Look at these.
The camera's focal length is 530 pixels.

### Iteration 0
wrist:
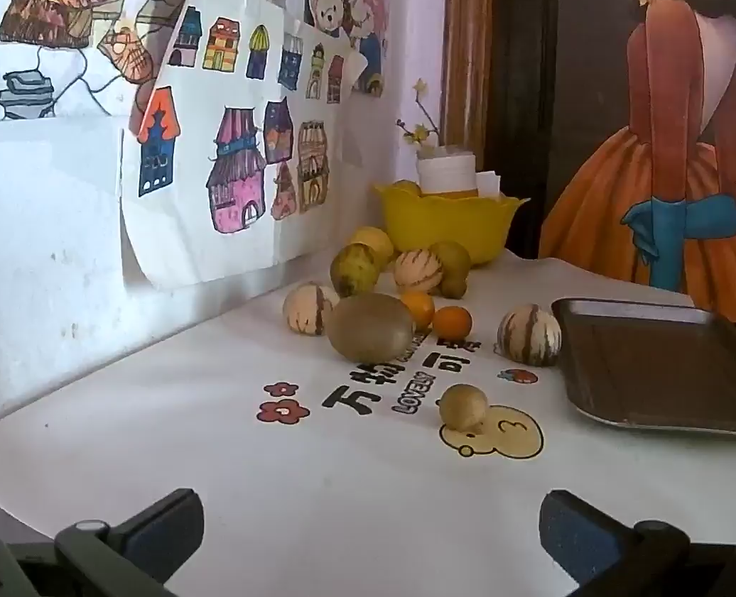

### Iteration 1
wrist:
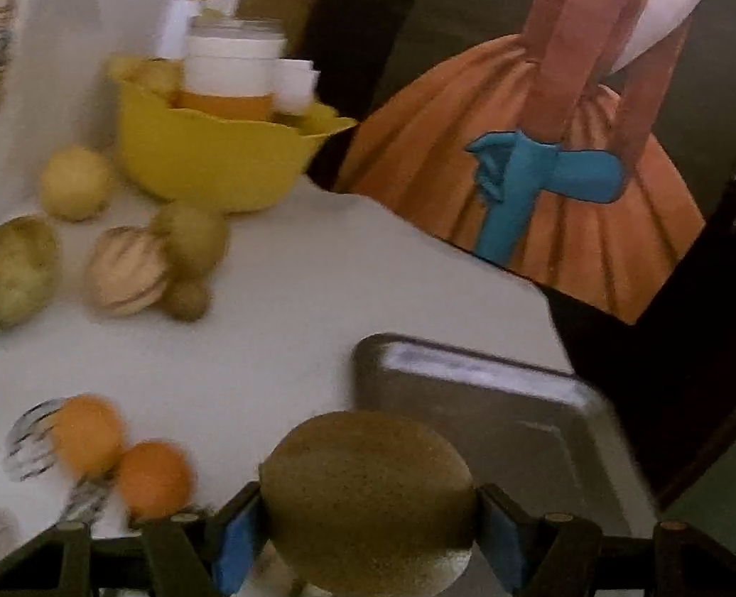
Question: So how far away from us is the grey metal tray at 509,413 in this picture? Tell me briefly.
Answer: Roughly 0.347 m.

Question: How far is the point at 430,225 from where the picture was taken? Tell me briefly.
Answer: Roughly 0.827 m.

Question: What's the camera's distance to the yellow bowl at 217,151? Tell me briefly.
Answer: Around 0.367 m.

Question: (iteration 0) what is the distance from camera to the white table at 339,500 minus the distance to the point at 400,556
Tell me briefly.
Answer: About 0.034 m.

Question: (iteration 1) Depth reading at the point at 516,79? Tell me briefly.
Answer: Somewhere near 0.697 m.

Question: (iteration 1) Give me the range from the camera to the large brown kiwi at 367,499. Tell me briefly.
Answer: 0.122 m or so.

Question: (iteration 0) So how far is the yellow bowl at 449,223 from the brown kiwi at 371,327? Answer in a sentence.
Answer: I'd say 0.333 m.

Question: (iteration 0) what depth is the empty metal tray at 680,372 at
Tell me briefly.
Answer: 0.395 m.

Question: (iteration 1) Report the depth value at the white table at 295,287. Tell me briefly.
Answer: Close to 0.389 m.

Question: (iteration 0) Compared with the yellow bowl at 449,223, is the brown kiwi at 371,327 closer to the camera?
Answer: yes

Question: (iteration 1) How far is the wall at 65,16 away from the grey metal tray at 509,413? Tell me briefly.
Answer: Around 0.424 m, point to point.

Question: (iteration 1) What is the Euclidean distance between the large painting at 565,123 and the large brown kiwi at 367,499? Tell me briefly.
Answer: Around 0.741 m, point to point.

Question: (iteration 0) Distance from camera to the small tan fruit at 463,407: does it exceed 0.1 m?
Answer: yes

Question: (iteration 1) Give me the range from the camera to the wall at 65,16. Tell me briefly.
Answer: 0.289 m.

